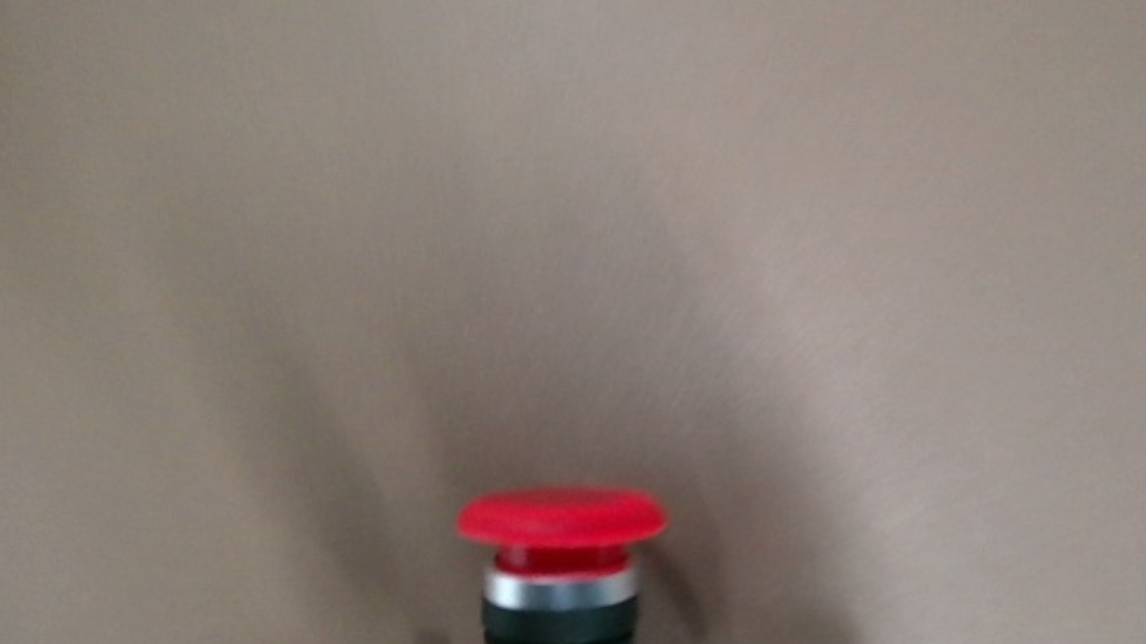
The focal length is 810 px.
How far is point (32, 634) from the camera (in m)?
0.175
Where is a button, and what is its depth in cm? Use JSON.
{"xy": [563, 522], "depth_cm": 13.9}
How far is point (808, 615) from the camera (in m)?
0.169
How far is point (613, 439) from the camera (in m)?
0.172
